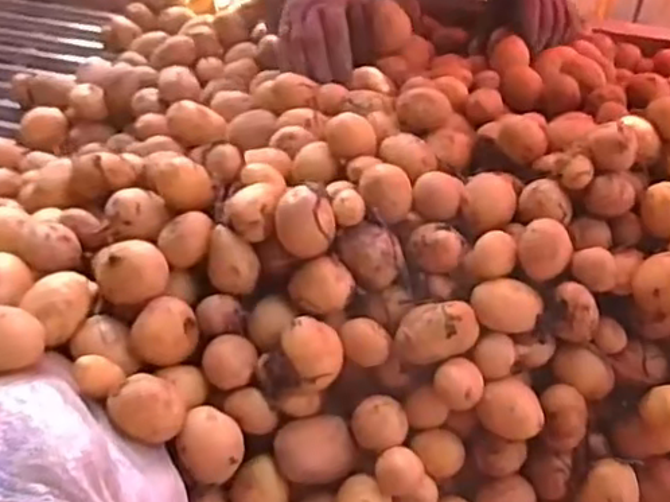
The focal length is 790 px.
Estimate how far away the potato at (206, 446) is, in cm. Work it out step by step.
Edges: (208, 405), (208, 486)
Actual size ≈ 5.8 cm
Apparent size = 486 - 405 = 81 px
Depth = focal length * actual size / apparent size = 790 * 5.8 / 81 = 56.6 cm
